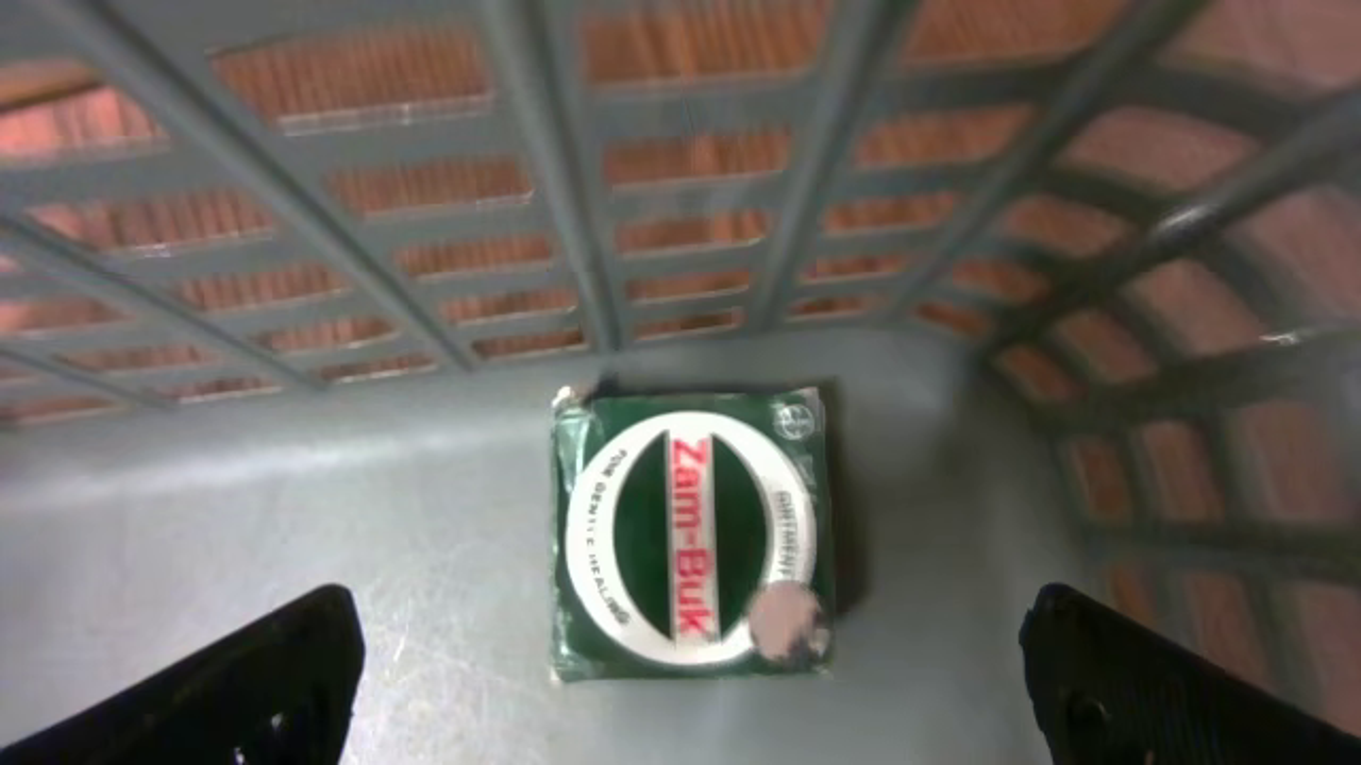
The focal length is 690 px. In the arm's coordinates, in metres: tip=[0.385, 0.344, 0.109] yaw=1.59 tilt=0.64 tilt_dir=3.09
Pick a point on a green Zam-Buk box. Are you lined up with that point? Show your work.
Green Zam-Buk box: pixel (692, 530)
Where the gripper would land if lowered vertically: (666, 585)
Offset right in the image: about 0.006 m
Offset up in the image: about 0.012 m
Image right, in the arm's axes = (cos(yaw), sin(yaw)) = (cos(1.59), sin(1.59)) = (-0.019, 1.000)
Image up, in the arm's axes = (-sin(yaw), cos(yaw)) = (-1.000, -0.019)
Move = offset right * image right + offset up * image up = 0.006 * (-0.019, 1.000) + 0.012 * (-1.000, -0.019) = (-0.012, 0.006) m
Target = tip + move = (0.385, 0.344) + (-0.012, 0.006) = (0.373, 0.350) m
Distance to move = sqrt((-0.012)^2 + 0.006^2) = 0.013 m
Lined up (within 0.02 m)? 0.013 < 0.02, so yes
